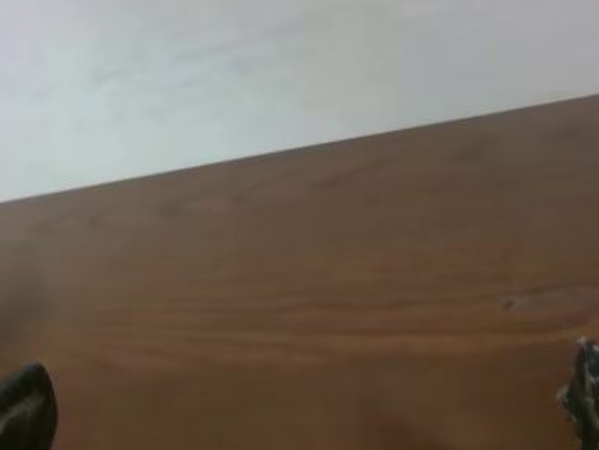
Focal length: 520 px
From the lens, the spot at pixel (148,135) is about six hundred sixty-six millimetres away.
From where the picture was taken, the pale wall at (269,48) is about five hundred seventy-four millimetres away.
Of the spot at pixel (523,363) and the spot at pixel (234,298), the shallower in depth is the spot at pixel (523,363).
From where the picture was taken, the spot at pixel (154,83) is about six hundred twenty-four millimetres away.
From where the picture was taken, the spot at pixel (240,414) is about three hundred sixteen millimetres away.
The camera's distance to the spot at pixel (383,26) comes out to five hundred forty millimetres.
